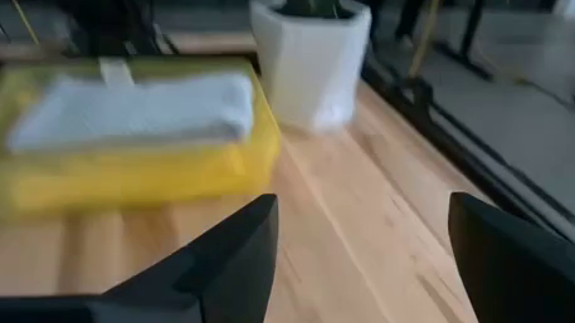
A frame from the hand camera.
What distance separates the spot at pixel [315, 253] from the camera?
36.3 centimetres

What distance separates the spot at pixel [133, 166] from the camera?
35.8 centimetres

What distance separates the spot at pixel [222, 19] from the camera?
331.5 centimetres

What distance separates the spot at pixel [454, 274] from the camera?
35.2 centimetres

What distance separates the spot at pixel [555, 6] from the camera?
421.5 centimetres

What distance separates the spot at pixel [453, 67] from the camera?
301.8 centimetres

